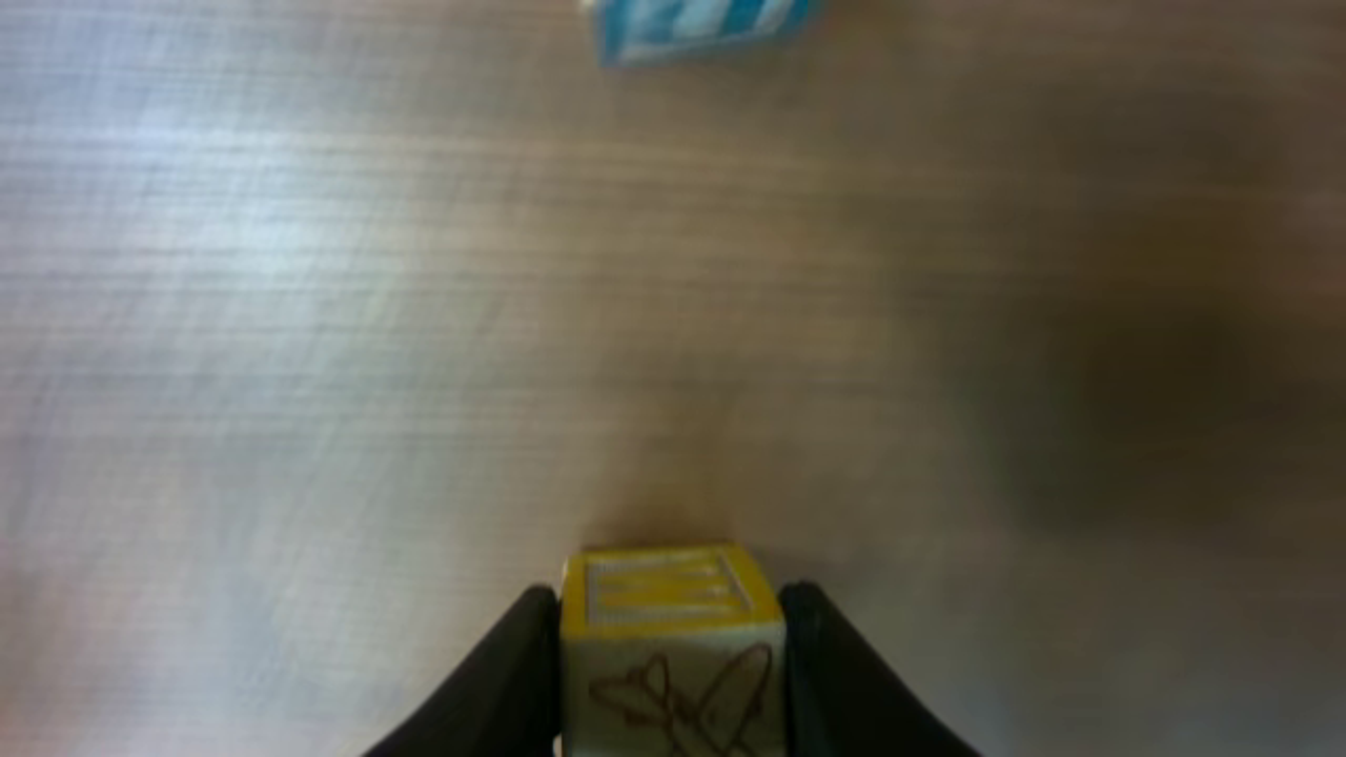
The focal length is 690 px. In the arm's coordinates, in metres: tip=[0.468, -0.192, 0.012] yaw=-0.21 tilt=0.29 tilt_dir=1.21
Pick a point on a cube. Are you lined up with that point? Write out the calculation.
Cube: pixel (669, 610)
Where the gripper would land: (667, 622)
Gap right in the picture: about 0.001 m
Gap up in the picture: about 0.006 m
Picture right, in the arm's axes = (cos(yaw), sin(yaw)) = (cos(-0.21), sin(-0.21)) = (0.978, -0.208)
Picture up, in the arm's axes = (-sin(yaw), cos(yaw)) = (0.208, 0.978)
Move = gap right * picture right + gap up * picture up = 0.001 * (0.978, -0.208) + 0.006 * (0.208, 0.978) = (0.002, 0.006) m
Target = tip + move = (0.468, -0.192) + (0.002, 0.006) = (0.470, -0.186) m
Length of the move = sqrt(0.002^2 + 0.006^2) = 0.006 m
Lined up (within 0.02 m)? 0.006 < 0.02, so yes
